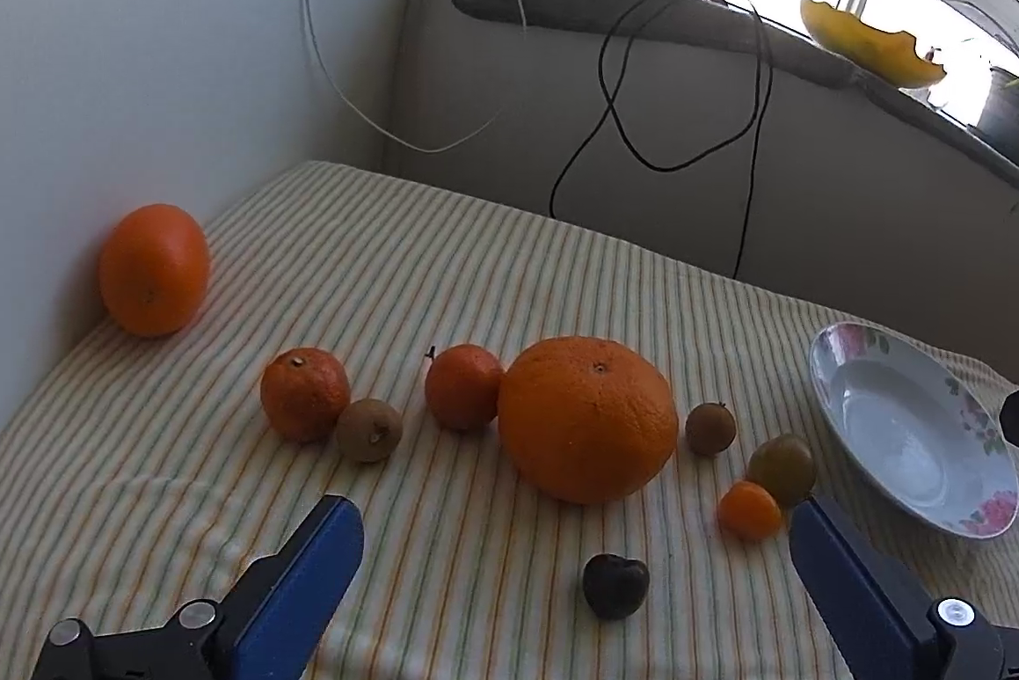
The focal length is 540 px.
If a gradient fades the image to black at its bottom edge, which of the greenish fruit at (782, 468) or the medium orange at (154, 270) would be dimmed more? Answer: The greenish fruit
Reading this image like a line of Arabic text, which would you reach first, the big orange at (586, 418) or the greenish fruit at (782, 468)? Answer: The greenish fruit
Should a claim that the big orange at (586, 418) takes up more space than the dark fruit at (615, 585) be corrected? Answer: No
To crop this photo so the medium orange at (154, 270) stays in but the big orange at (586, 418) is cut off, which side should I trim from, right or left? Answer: Right
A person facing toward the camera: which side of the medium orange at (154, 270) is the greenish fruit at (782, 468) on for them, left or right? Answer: Left
